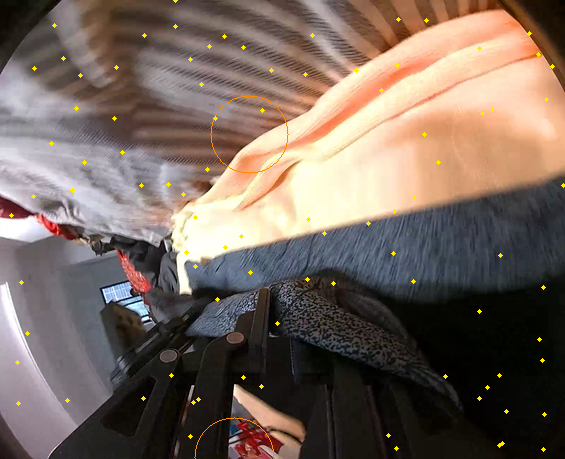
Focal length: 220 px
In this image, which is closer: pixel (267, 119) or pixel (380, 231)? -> pixel (380, 231)
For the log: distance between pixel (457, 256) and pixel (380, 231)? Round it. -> around 4 cm
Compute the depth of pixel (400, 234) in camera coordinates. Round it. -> around 10 cm
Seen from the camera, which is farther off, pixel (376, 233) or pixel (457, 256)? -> pixel (376, 233)
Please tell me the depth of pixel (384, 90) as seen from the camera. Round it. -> around 9 cm
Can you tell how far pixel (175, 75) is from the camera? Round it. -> around 9 cm
